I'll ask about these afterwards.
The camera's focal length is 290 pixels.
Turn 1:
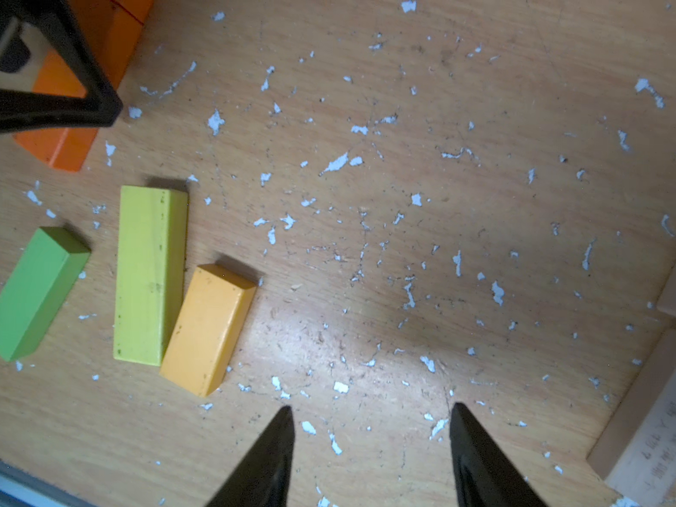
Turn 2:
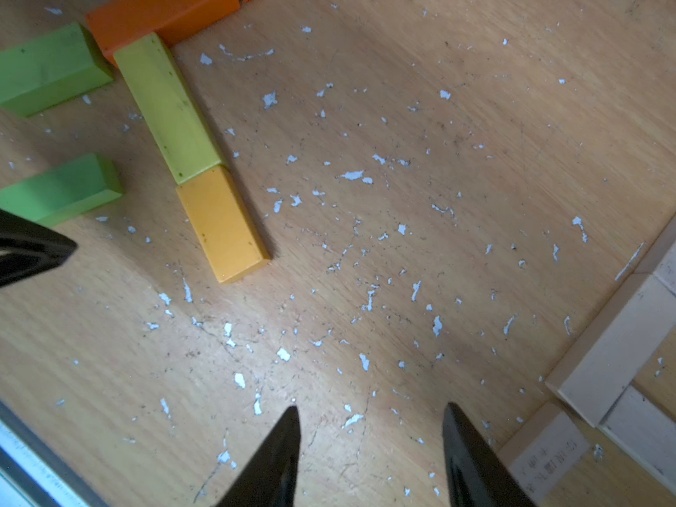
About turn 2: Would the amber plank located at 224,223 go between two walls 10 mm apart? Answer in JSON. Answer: {"result": false}
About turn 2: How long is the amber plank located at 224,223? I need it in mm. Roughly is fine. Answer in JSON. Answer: {"result_mm": 61}
